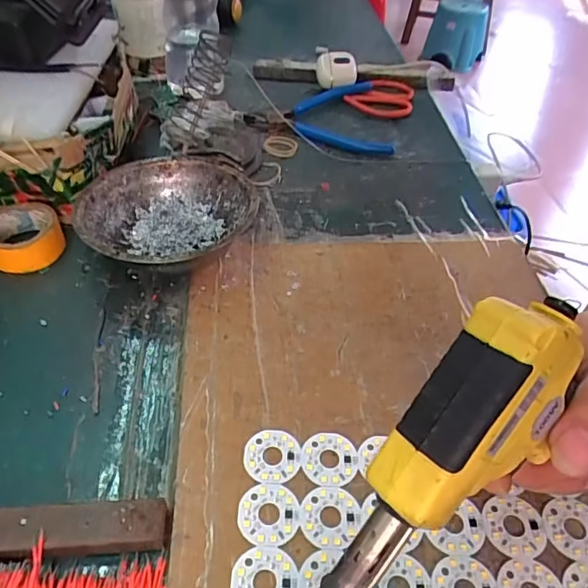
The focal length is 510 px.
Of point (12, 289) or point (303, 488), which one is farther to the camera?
point (12, 289)

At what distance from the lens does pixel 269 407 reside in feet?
0.99

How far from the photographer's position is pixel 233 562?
240 millimetres

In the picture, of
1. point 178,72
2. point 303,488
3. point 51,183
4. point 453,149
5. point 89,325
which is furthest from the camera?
point 178,72

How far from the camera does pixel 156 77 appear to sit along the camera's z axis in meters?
0.59

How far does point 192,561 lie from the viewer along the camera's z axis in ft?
0.79

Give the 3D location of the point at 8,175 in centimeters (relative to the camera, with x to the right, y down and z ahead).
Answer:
(-20.8, -8.7, 37.5)

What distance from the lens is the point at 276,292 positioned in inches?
14.59

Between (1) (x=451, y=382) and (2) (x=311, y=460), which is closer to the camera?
(1) (x=451, y=382)

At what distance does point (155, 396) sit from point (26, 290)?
0.14 meters

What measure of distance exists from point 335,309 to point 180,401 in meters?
0.12

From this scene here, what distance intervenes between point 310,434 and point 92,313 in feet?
0.57

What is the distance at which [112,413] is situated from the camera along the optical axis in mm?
298

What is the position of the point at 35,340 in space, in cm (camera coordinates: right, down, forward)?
(-16.7, 3.0, 33.2)

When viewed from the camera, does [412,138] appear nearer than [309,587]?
No

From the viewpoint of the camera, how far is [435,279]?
0.39m

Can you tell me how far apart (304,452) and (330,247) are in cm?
17.7

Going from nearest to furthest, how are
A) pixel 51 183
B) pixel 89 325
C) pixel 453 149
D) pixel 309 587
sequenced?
pixel 309 587
pixel 89 325
pixel 51 183
pixel 453 149

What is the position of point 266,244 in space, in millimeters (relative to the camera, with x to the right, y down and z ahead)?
(-22, -39, 404)

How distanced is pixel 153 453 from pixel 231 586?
0.08 metres

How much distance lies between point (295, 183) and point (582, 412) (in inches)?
12.87

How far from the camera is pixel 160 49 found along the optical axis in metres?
0.59

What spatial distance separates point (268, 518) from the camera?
256 mm
